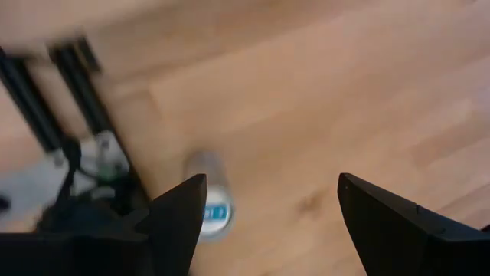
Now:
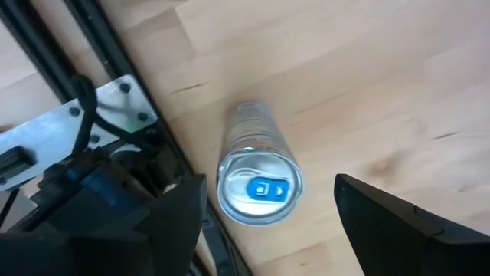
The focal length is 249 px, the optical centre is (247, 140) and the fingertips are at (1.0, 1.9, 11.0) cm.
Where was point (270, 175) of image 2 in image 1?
[214, 202]
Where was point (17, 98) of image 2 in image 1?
[3, 149]
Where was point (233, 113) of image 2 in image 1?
[191, 160]
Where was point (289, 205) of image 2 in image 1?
[229, 221]
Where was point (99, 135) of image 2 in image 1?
[79, 182]
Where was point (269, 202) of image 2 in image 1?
[215, 220]
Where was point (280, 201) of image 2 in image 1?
[223, 219]
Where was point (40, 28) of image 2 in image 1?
[40, 100]
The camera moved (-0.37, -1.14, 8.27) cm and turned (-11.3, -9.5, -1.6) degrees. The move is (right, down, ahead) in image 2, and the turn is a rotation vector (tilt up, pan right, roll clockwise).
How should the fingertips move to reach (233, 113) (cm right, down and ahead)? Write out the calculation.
Same point in image 1: (191, 160)
Lens distortion: small
Without the rotation = (191, 160) rotated by (11.3, 9.5, 1.6) degrees = (233, 110)
Shift in y = 110 − 113 = -3 px, too small to triangulate
Estimated depth ≈ 24.9 cm
Right of the camera = (x − centre x) × depth / focal length = (233 − 247) × 24.9 / 249 = -1.4 cm
Down from the camera = (y − centre y) × depth / focal length = (113 − 140) × 24.9 / 249 = -2.7 cm
From the fingertips = (right, down, depth) − fingertips = (-1.4, -2.7, 24.9) − (1.0, 1.9, 11.0) = (-2.4, -4.6, 13.9) cm
If I closed now, would that point be between the fingertips? no
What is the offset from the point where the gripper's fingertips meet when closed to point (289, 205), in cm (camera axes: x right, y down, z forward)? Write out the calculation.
Same point in image 1: (229, 221)
Lens distortion: small
Without the rotation = (229, 221) rotated by (11.3, 9.5, 1.6) degrees = (269, 169)
Shift in y = 169 − 205 = -36 px
Pixels from centre = 169 − 140 = 29 px
Depth = (focal length × move down − pixels from centre × move ahead) / shift = (249 × (-1.14) − 29 × 8.27) / (-36) = (-283.86 − 239.83) / (-36) = -523.69 / (-36) = 14.5 cm
Right of the camera = (x − centre x) × depth / focal length = (289 − 247) × 14.5 / 249 = 2.4 cm
Down from the camera = (y − centre y) × depth / focal length = (205 − 140) × 14.5 / 249 = 3.8 cm
From the fingertips = (right, down, depth) − fingertips = (2.4, 3.8, 14.5) − (1.0, 1.9, 11.0) = (1.4, 1.9, 3.5) cm
If I closed now, would that point be between the fingertips? no
